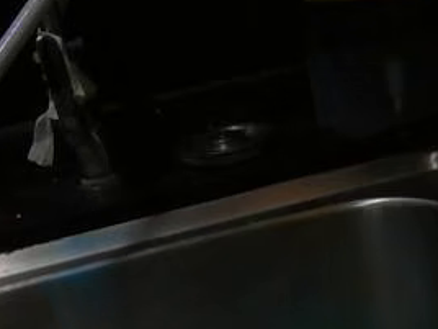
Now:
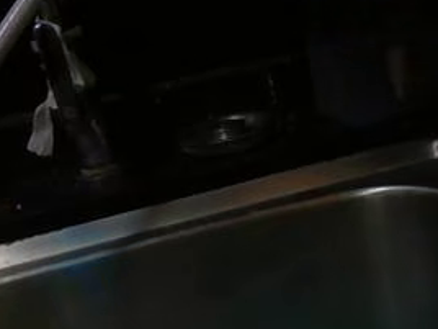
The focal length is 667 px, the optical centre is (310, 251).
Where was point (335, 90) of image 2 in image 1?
[334, 102]
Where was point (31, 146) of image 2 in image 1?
[32, 156]
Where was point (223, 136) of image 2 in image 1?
[222, 147]
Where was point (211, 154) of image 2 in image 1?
[210, 165]
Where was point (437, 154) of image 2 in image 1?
[434, 166]
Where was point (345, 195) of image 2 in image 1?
[343, 206]
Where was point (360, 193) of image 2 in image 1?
[358, 204]
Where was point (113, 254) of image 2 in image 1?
[113, 264]
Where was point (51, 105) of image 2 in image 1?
[52, 115]
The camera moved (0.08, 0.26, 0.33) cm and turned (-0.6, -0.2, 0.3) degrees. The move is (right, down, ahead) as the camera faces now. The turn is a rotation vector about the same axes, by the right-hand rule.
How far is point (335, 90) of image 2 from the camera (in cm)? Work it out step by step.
Match in image 1: (334, 102)
Lens distortion: small
Corrected for the turn = (334, 102) rotated by (0.6, 0.2, -0.3) degrees = (336, 94)
Shift in y = 94 - 90 = 4 px, too small to triangulate
Estimated depth ≈ 51.6 cm
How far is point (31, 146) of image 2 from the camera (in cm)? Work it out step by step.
Match in image 1: (32, 156)
Lens distortion: small
Corrected for the turn = (32, 156) rotated by (0.6, 0.2, -0.3) degrees = (34, 150)
Shift in y = 150 - 146 = 4 px, too small to triangulate
Estimated depth ≈ 48.2 cm
